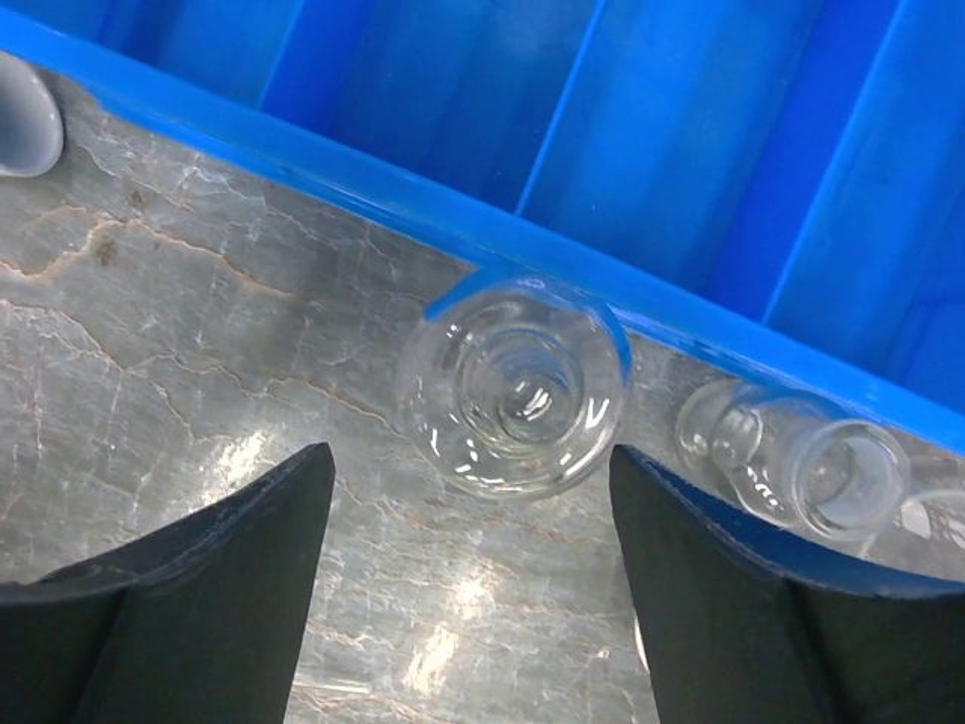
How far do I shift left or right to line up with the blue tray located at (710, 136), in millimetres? Right by 94 mm.
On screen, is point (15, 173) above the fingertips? Yes.
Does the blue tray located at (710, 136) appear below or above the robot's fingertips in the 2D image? Above.
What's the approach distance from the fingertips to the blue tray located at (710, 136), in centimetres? 13.6 cm.
